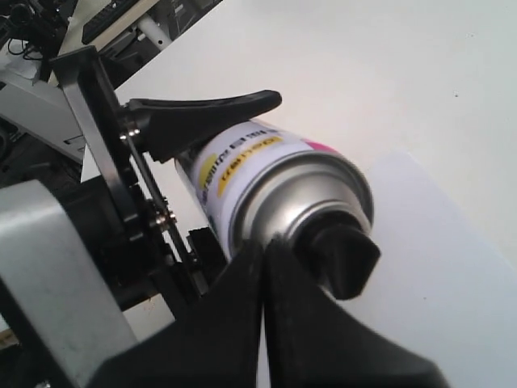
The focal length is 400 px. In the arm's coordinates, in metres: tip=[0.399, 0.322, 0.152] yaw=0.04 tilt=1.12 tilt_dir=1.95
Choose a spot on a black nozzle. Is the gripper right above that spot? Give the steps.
Black nozzle: pixel (343, 253)
Where the gripper would land: (421, 387)
Error right in the image ≈ 0.024 m (as if seen from straight overhead; perspective puts the point's pixel left of the landing spot)
Error up in the image ≈ 0.008 m
Image right, in the arm's axes = (cos(yaw), sin(yaw)) = (cos(0.04), sin(0.04)) = (0.999, 0.040)
Image up, in the arm's axes = (-sin(yaw), cos(yaw)) = (-0.040, 0.999)
Move = error right × image right + error up × image up = 0.024 × (0.999, 0.040) + 0.008 × (-0.040, 0.999) = (0.024, 0.009) m
Target = tip + move = (0.399, 0.322) + (0.024, 0.009) = (0.423, 0.331) m
Distance to move = √(0.024² + 0.009²) = 0.026 m
Lined up (within 0.02 m)? 0.026 ≥ 0.02, so no
